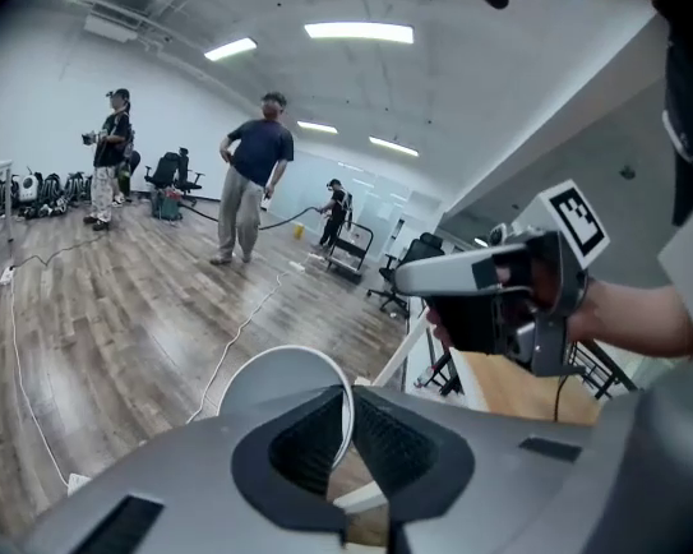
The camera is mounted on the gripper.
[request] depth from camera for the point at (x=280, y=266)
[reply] 237 cm
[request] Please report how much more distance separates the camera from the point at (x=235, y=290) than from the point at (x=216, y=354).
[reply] 62 cm
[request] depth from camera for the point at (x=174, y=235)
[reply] 188 cm
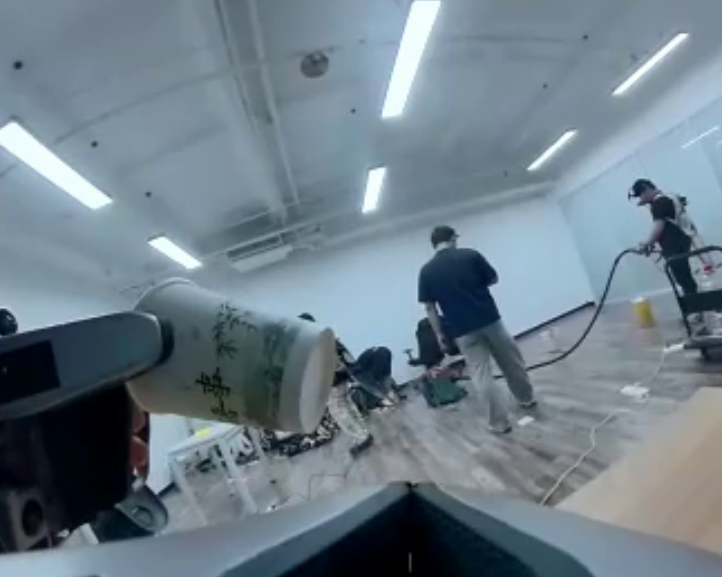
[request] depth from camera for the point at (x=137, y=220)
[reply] 391 cm
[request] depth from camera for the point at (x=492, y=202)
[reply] 607 cm
